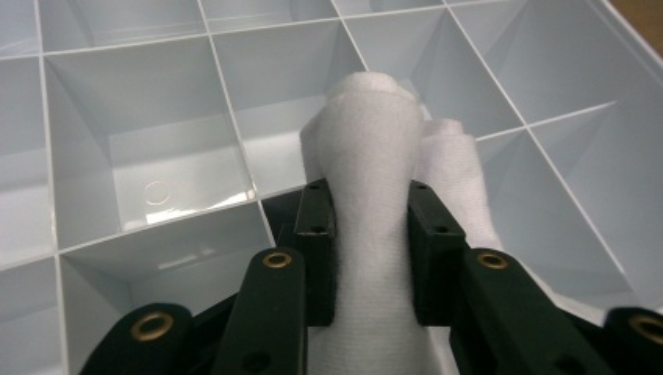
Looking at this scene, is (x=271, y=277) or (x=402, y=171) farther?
(x=402, y=171)

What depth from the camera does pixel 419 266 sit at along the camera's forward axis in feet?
0.267

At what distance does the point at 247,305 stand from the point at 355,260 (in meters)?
0.034

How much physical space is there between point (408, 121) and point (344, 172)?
3.1 centimetres

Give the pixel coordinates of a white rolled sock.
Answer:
(368, 194)

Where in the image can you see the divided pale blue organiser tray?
(143, 127)

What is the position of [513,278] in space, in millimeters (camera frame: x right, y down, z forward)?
(36, 18, 66)

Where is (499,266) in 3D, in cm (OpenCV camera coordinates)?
(3.5, 1.6, 7.1)

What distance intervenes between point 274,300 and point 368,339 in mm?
29

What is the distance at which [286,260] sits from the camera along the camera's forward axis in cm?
7.3

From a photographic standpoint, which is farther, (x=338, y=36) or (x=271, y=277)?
(x=338, y=36)

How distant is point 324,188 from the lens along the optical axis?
0.342 ft

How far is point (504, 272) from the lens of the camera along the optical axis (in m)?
0.068

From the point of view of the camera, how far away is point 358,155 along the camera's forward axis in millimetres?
97

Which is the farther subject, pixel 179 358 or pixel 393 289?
pixel 393 289

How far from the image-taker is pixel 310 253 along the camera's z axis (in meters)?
0.078

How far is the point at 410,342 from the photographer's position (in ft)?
0.261

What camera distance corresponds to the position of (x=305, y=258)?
7.9 cm

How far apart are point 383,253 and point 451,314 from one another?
2.1cm
